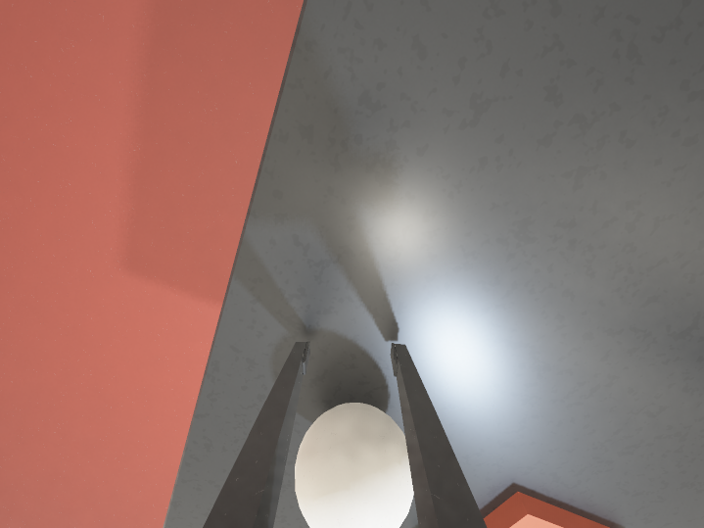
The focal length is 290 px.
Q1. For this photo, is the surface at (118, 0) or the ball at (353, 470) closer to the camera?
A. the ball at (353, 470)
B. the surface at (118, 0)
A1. A

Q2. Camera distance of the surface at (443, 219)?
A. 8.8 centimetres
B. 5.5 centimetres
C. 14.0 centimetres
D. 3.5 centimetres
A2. C

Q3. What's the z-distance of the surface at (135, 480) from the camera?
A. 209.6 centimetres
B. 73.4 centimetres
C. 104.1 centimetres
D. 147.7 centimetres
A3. D

